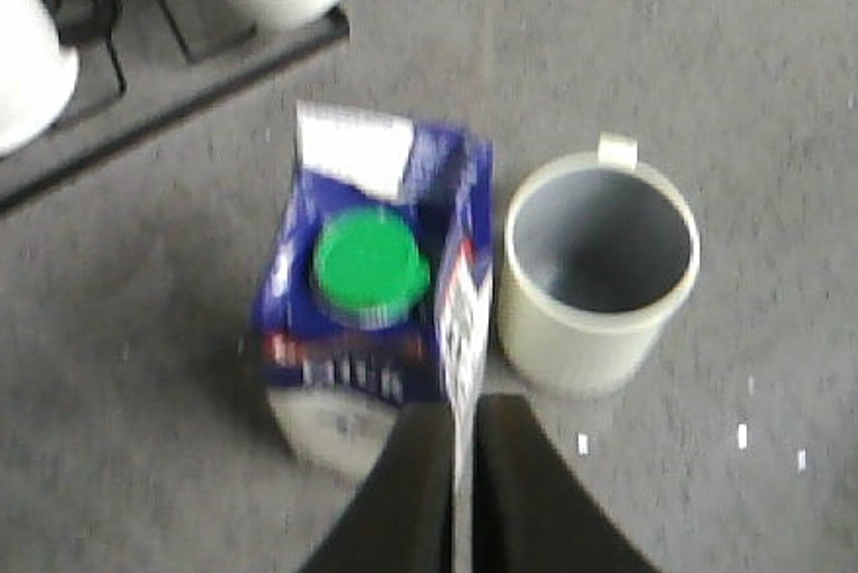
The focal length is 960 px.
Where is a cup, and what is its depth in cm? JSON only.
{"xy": [556, 325], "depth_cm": 39.8}
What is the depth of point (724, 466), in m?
0.449
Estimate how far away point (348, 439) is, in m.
0.392
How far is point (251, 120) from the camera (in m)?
0.545
